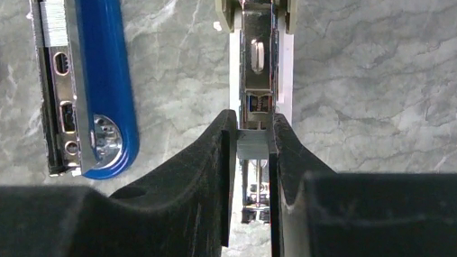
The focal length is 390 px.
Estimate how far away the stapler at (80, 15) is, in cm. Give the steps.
Actual span ≈ 3.8 cm
Edges: (33, 22), (120, 10)
Apparent span = √((120 - 33)² + (22 - 10)²) = 88 px
Depth = focal length · actual span / apparent span = 390 · 3.8 / 88 = 16.8 cm
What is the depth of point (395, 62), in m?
0.191
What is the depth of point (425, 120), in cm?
19.4
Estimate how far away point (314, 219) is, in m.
0.034
